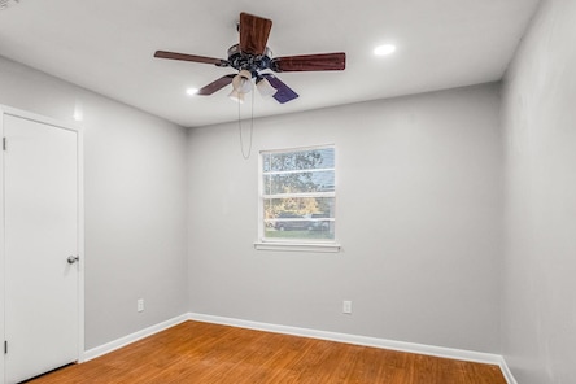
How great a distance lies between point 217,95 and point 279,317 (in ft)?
8.78

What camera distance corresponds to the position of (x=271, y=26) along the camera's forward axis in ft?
7.51

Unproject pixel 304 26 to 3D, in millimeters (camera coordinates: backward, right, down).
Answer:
(-2539, 87, -1094)

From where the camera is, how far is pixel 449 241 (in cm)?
377

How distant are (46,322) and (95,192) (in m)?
1.31

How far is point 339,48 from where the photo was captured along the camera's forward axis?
287cm

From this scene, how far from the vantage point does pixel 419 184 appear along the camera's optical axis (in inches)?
154

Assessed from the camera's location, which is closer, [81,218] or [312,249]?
[81,218]

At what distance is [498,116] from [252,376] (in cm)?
331

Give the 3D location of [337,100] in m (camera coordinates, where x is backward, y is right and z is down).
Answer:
(-4.10, 0.51, -0.97)

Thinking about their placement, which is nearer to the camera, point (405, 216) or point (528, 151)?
point (528, 151)

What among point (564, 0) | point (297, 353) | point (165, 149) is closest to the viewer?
point (564, 0)

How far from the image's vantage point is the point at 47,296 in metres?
2.82

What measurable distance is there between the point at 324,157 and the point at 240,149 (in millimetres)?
1104

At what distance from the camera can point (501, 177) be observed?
3635 millimetres

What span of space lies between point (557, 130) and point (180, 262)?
403 centimetres

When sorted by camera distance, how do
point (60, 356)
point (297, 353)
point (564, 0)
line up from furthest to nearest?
point (297, 353) > point (60, 356) > point (564, 0)

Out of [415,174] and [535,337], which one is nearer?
[535,337]

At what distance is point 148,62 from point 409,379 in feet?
11.3

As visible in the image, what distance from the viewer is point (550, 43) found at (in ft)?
7.35

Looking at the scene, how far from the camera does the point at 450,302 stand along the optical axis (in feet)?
12.2

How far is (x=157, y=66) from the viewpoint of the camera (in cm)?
297

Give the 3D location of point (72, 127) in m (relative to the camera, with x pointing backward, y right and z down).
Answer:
(-3.19, -2.04, -0.60)
